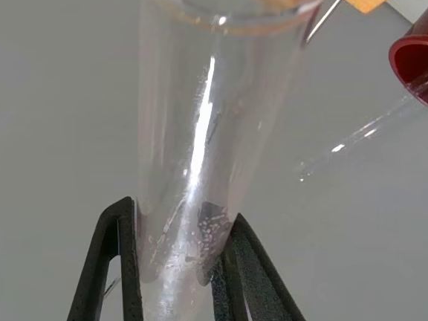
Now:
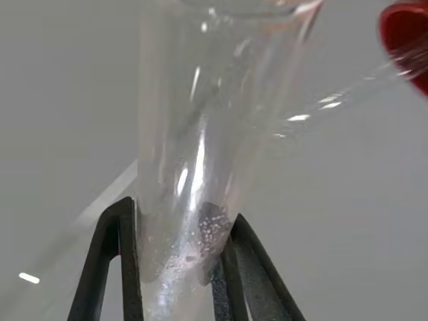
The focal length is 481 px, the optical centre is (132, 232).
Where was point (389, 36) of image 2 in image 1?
[403, 69]
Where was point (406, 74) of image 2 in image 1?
out of view
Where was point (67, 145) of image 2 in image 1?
[91, 206]
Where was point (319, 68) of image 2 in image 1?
[337, 102]
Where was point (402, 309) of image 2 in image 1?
out of view
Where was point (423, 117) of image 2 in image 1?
out of view
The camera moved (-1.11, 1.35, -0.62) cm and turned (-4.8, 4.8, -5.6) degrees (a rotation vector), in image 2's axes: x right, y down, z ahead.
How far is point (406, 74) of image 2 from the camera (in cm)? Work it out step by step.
Same point in image 1: out of view, so can't triangulate
Depth ~ 27.1 cm
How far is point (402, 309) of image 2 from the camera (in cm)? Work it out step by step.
Same point in image 1: out of view, so can't triangulate
Depth ~ 49.2 cm
